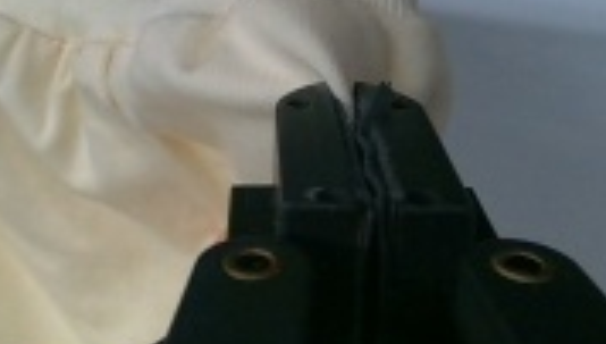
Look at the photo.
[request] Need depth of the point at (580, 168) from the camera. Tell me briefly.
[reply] Somewhere near 23.4 cm.
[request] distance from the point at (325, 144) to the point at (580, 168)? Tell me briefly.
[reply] Roughly 16.7 cm.
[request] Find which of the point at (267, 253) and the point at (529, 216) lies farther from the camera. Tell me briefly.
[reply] It would be the point at (529, 216).
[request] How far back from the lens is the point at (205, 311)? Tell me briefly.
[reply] It's roughly 6.5 cm from the lens.
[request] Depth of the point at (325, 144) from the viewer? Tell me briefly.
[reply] Roughly 8.9 cm from the viewpoint.
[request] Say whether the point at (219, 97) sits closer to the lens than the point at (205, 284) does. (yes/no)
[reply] no
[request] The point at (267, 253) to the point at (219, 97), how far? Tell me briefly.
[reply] Roughly 5.7 cm.
